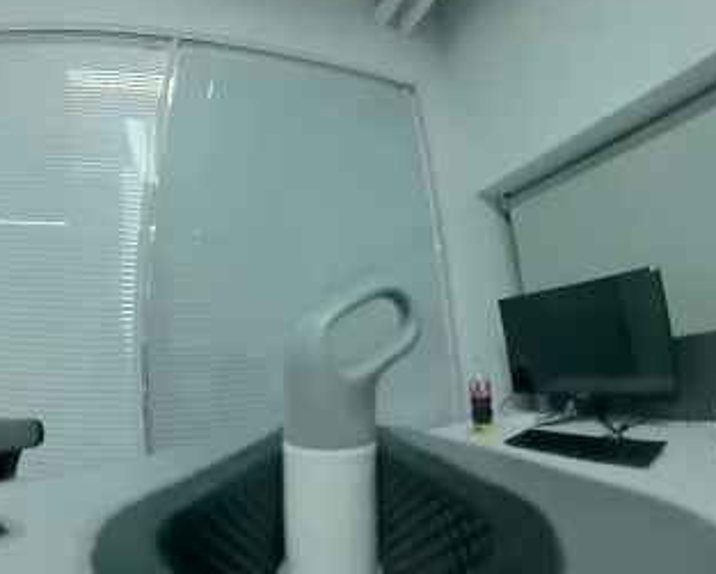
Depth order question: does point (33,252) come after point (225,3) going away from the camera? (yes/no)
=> No
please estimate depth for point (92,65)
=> 96.5 cm
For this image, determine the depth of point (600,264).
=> 118.7 cm
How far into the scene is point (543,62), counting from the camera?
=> 118.7 cm
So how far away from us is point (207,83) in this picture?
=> 115.5 cm
